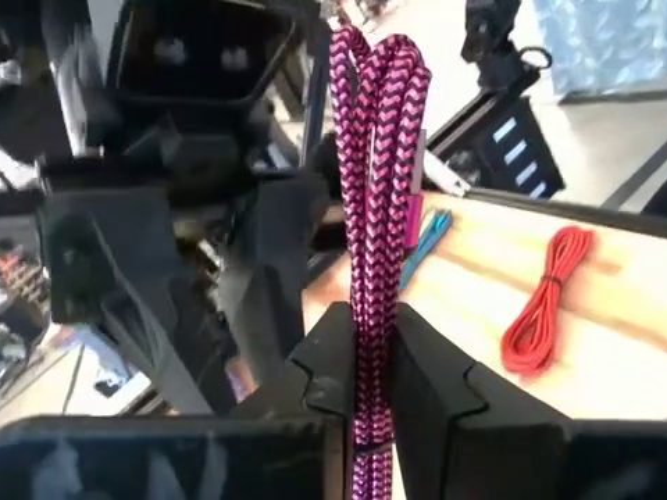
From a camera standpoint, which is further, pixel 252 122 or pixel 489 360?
pixel 489 360

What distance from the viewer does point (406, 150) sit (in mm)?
83

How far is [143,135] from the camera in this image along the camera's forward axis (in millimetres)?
143

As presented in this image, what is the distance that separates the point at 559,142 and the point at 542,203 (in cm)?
222.2

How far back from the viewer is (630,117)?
2199 millimetres

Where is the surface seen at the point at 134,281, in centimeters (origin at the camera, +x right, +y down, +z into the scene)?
(-5.2, 0.8, 11.8)

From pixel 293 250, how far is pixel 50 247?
0.223ft

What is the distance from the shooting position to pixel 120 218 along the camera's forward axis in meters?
0.120

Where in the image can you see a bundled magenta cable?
(374, 209)

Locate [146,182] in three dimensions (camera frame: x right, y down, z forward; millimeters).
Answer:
(-58, -21, 139)

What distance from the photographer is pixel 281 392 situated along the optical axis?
2.55 inches

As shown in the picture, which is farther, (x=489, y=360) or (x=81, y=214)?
(x=489, y=360)

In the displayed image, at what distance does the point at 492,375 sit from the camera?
7.0 cm

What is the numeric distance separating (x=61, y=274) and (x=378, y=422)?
95 mm

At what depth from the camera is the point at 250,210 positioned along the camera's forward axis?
15.1 cm

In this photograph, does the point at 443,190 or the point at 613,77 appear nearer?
the point at 443,190

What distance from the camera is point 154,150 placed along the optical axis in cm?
14.3

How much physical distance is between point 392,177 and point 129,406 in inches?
28.04
